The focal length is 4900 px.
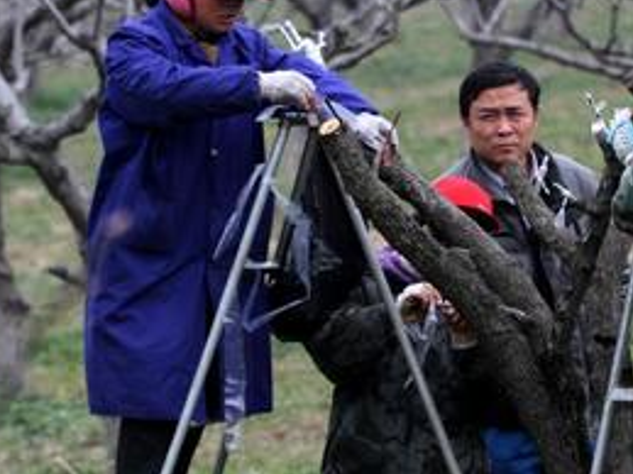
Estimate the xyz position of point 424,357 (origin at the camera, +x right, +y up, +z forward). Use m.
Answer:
(0.28, -0.32, 12.83)

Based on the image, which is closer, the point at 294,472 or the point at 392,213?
the point at 392,213

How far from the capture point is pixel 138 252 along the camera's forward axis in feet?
41.7

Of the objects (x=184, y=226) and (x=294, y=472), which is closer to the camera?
(x=184, y=226)

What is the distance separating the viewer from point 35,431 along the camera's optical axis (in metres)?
26.0

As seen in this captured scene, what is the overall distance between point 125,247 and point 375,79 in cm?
4599

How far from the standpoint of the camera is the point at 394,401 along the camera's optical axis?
41.5 ft

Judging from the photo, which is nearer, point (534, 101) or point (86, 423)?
point (534, 101)

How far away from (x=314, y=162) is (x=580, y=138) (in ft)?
102

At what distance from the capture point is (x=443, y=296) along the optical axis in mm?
12575

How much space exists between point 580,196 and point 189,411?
205cm

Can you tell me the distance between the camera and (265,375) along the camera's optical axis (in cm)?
1284

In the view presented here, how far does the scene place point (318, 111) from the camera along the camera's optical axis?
484 inches

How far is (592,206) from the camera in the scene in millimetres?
11988

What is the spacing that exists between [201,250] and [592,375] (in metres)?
1.07

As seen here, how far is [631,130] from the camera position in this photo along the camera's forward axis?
38.8 feet

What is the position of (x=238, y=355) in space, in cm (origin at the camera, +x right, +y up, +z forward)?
(-20, -30, 1248)

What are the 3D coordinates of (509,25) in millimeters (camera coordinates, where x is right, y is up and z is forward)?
(1974, 2161, 50067)

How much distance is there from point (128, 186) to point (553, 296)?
1267mm

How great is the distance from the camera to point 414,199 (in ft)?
41.4

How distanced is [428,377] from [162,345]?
0.74m
